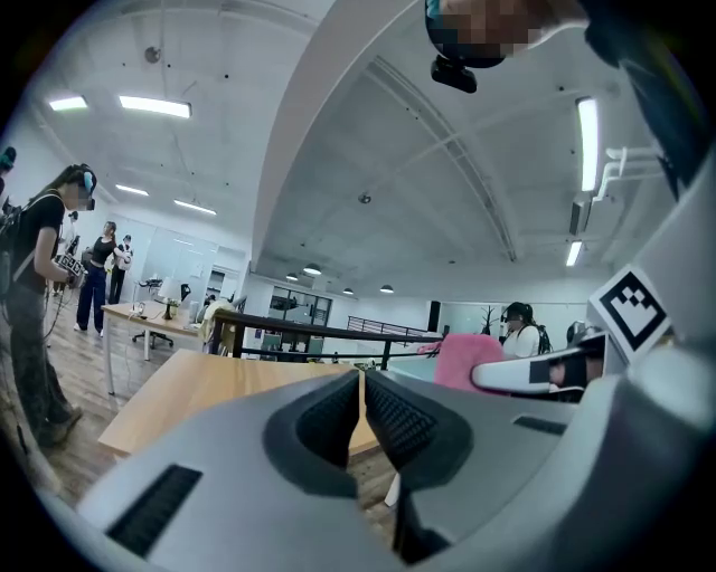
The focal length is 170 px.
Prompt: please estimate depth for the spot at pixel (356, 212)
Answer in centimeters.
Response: 369.6 centimeters

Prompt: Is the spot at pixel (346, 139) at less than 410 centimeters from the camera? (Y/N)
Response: Y

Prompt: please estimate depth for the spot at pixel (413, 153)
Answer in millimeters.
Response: 2043 millimeters

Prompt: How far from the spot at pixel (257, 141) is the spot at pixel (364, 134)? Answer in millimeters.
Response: 1885 millimeters

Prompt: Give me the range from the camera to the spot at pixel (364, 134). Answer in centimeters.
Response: 187.2 centimeters

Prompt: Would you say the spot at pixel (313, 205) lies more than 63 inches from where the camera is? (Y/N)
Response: Y

